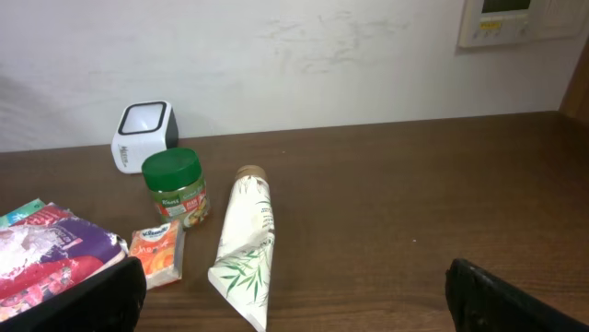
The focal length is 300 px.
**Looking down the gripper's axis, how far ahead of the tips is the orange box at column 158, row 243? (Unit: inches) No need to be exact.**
7 in

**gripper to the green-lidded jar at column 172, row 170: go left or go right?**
Left

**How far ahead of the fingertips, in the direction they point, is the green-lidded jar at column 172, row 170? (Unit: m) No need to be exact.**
0.23 m

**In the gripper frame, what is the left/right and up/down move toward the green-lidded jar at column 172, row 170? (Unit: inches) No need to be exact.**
Left: 5 in, then down: 3 in

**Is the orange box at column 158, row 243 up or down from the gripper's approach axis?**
Down

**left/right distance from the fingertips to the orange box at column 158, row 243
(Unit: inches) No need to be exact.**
Left: 6 in

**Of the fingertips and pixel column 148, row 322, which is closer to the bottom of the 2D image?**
Pixel column 148, row 322

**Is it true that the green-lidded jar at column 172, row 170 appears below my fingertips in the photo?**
No

